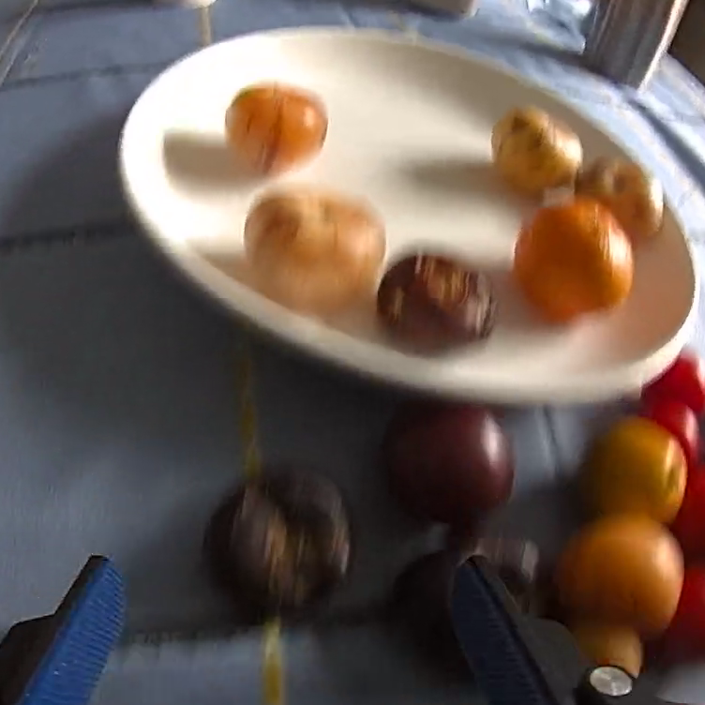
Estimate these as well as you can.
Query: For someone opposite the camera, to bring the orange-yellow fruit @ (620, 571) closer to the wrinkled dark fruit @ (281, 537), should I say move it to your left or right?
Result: right
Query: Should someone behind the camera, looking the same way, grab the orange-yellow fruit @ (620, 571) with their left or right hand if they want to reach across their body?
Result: left
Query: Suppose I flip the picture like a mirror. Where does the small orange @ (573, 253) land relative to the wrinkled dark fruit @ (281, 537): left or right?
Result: left
